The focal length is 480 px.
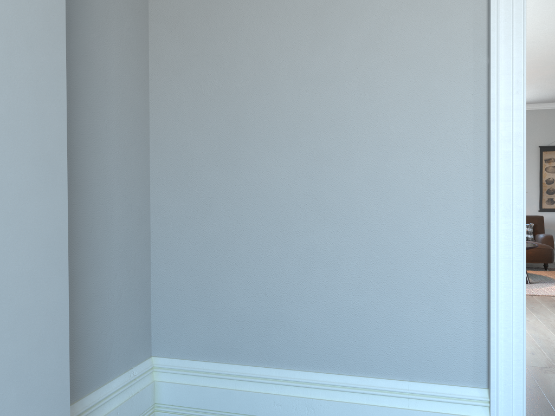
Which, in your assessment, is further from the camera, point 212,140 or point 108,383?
point 212,140

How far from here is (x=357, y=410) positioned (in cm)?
204

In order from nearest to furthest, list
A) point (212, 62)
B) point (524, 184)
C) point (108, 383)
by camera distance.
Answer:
point (524, 184)
point (108, 383)
point (212, 62)

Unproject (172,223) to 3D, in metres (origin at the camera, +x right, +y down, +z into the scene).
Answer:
(-0.51, 0.09, 2.32)

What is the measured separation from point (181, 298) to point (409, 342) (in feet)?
3.49

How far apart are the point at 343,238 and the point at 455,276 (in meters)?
0.48

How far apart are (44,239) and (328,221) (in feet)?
3.84

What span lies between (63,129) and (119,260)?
2.84ft

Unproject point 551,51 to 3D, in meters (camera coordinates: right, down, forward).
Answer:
(3.03, -1.70, 5.31)

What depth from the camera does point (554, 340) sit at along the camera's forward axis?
12.4 ft

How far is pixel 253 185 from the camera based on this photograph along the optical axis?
220 centimetres

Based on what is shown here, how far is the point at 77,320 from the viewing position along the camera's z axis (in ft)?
6.04

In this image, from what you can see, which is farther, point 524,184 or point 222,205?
point 222,205

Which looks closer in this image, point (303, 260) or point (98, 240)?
point (98, 240)

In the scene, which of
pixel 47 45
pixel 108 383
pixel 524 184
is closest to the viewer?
pixel 47 45

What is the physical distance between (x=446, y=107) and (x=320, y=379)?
50.3 inches

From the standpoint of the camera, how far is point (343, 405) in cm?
206

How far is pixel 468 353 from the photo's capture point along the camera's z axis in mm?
1955

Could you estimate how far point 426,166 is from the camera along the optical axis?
1.99 meters

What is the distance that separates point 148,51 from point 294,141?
2.82 feet

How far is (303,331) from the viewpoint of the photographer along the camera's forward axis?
2144mm

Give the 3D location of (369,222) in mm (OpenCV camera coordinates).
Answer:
(395, 75, 2057)

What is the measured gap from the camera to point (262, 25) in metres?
2.18
